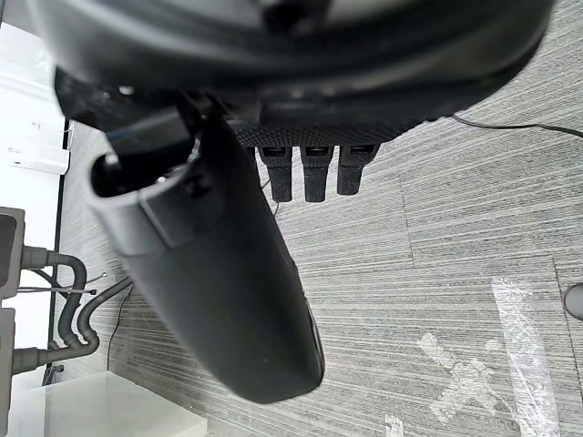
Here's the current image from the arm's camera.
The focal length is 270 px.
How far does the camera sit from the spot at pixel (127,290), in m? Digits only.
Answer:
1.668
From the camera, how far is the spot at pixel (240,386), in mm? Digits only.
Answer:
71
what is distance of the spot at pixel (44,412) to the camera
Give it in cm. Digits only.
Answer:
112.3
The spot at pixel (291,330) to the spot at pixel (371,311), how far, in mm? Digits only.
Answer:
663
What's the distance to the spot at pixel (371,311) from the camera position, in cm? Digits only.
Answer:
67.4
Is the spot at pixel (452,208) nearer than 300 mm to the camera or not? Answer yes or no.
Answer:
No.
